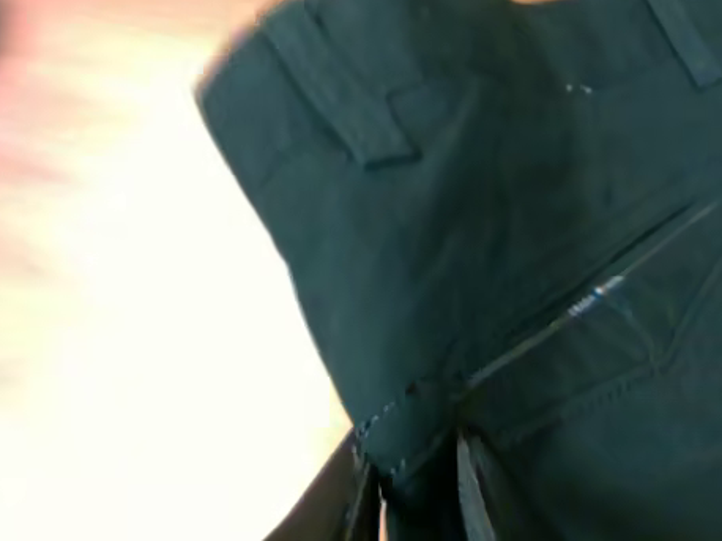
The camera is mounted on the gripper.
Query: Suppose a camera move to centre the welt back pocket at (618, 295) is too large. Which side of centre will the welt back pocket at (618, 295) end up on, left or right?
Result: Left.
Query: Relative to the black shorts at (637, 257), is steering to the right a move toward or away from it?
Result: Toward.
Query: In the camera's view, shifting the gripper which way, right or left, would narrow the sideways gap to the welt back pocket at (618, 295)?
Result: Right.
